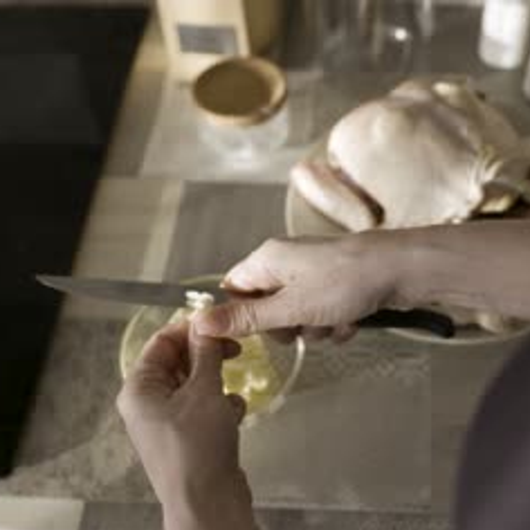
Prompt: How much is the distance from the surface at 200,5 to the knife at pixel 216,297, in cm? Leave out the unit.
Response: 27.4

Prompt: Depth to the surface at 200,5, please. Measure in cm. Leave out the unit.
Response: 114.3

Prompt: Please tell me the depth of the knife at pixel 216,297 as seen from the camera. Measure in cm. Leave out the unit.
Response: 102.0

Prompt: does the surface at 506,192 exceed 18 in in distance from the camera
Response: yes

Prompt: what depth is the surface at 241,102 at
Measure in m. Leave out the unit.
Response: 1.128

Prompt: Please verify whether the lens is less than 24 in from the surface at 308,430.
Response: no

